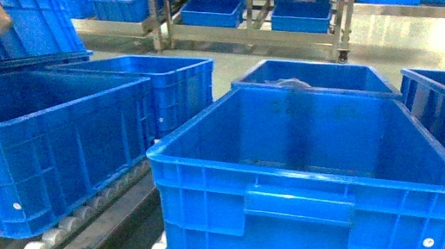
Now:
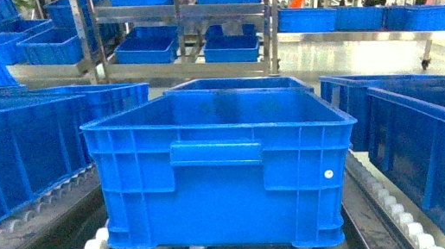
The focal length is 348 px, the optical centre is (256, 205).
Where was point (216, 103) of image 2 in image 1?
[288, 102]
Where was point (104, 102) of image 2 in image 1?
[168, 85]
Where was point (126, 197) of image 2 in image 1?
[188, 233]
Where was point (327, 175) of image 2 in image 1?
[426, 243]
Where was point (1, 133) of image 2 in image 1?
[65, 128]
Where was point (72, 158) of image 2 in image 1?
[131, 146]
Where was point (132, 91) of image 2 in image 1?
[197, 70]
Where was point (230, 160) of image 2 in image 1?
[313, 217]
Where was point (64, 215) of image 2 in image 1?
[120, 224]
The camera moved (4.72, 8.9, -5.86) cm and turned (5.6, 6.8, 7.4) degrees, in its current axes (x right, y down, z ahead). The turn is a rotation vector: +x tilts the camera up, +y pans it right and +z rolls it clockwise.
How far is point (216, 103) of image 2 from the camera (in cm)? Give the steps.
Same point in image 1: (288, 102)
Lens distortion: small
Without the rotation = (288, 102) rotated by (-5.6, -6.8, -7.4) degrees = (235, 138)
Parallax in y = 138 - 103 = 35 px
Pixels from centre = 138 - 205 = -67 px
Depth = (focal length * move down - pixels from centre * move ahead) / parallax = (348 * 8.9 - (-67) * (-5.86)) / 35 = (3097.2 - 392.62) / 35 = 2704.58 / 35 = 77.3 cm
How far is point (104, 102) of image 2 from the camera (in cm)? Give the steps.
Same point in image 1: (168, 85)
Lens distortion: small
Without the rotation = (168, 85) rotated by (-5.6, -6.8, -7.4) degrees = (113, 133)
Parallax in y = 133 - 102 = 31 px
Pixels from centre = 133 - 205 = -72 px
Depth = (focal length * move down - pixels from centre * move ahead) / parallax = (348 * 8.9 - (-72) * (-5.86)) / 31 = (3097.2 - 421.92) / 31 = 2675.28 / 31 = 86.3 cm
